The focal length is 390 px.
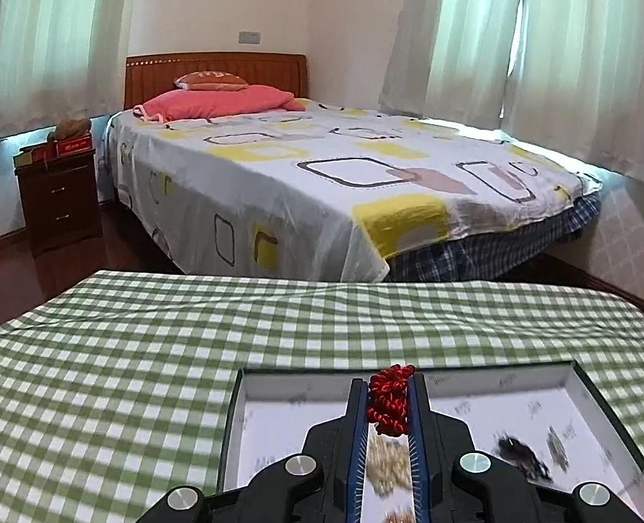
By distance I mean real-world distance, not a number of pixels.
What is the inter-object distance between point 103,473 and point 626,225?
74.85 inches

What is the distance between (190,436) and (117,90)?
221.5 cm

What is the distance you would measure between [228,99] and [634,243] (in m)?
2.157

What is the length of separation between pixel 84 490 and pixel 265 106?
2109mm

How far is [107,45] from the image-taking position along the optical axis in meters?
1.699

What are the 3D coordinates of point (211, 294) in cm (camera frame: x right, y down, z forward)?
(-15.6, 4.3, 52.7)

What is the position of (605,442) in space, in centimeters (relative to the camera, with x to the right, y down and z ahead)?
(25.3, 16.4, 25.3)

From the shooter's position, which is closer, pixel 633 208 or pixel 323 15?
pixel 633 208

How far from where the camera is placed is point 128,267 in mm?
1584

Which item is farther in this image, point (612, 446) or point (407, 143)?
point (407, 143)

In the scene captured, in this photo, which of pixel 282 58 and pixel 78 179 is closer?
pixel 78 179

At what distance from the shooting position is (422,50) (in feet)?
5.979

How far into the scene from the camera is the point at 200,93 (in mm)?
1917

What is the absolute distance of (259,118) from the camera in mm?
1768

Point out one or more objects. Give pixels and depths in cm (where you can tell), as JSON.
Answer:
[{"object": "jewelry tray", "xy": [624, 440], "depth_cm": 23.1}, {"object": "wooden nightstand", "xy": [59, 193]}, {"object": "red knotted cord ornament", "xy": [388, 408]}, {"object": "bed", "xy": [333, 175], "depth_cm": 76.0}, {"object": "green checked cloth", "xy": [69, 408], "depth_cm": 29.7}]

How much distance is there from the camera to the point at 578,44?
1.219m

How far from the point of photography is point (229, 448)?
0.831 ft

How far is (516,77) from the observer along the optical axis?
60.94 inches
